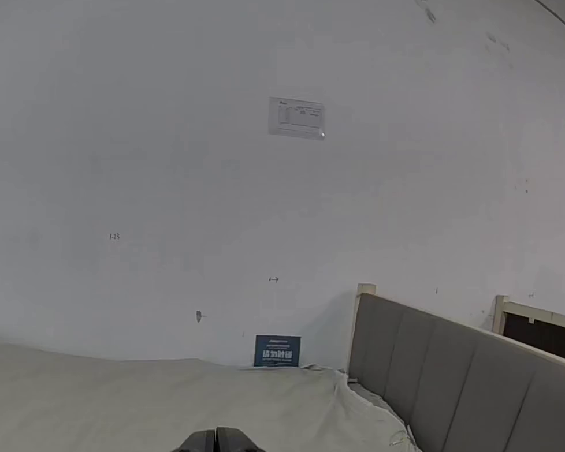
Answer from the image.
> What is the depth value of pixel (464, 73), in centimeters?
150 centimeters
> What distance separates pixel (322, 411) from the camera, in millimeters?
772 millimeters
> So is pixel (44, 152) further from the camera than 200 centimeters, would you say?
No
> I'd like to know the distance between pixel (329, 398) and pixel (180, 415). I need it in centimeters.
42 centimeters
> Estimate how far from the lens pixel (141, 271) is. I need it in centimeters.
113 centimeters
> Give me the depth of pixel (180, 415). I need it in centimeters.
68 centimeters
